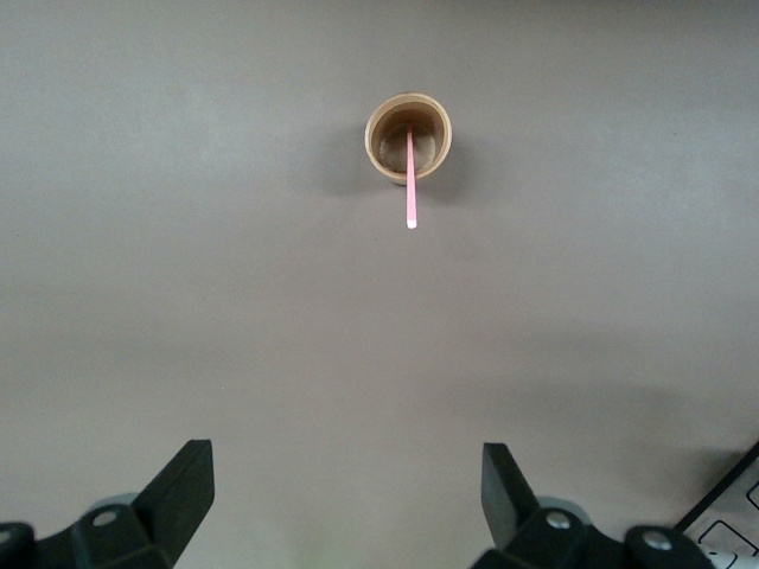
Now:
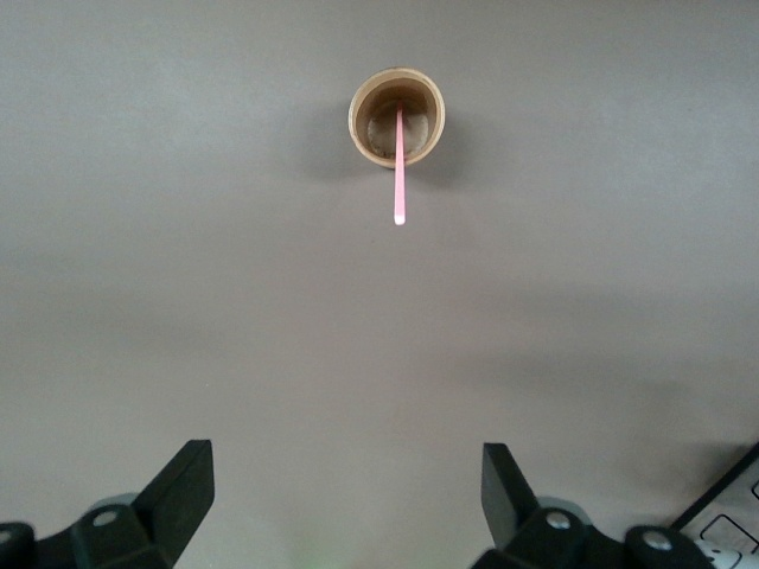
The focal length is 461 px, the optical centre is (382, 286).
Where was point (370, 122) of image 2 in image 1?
[382, 142]
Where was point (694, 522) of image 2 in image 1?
[692, 527]
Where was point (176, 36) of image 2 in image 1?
[207, 64]
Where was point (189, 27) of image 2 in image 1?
[219, 57]
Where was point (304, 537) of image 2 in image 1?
[311, 541]
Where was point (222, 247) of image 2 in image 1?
[242, 256]
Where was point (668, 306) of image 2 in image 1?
[660, 316]
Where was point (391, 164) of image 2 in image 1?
[403, 178]
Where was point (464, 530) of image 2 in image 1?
[467, 535]
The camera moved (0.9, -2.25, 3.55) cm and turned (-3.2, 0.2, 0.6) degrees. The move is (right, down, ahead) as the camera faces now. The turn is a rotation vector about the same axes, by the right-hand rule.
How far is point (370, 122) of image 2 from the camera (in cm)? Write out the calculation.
Match in image 1: (382, 142)
Lens distortion: small
Corrected for the turn = (382, 142) rotated by (3.2, -0.2, -0.6) degrees = (379, 113)
Shift in x = 379 - 370 = 9 px, too small to triangulate
Depth by eye ≈ 50.0 cm
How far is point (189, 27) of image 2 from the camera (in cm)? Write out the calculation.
Match in image 1: (219, 57)
Lens distortion: small
Corrected for the turn = (219, 57) rotated by (3.2, -0.2, -0.6) degrees = (210, 25)
Shift in x = 210 - 189 = 21 px
Pixels from centre = 210 - 382 = -172 px
Depth = (focal length * move right - pixels from centre * move ahead) / shift = (461 * 0.9 - (-172) * 3.55) / 21 = (414.9 - (-610.6)) / 21 = 1025.5 / 21 = 48.8 cm
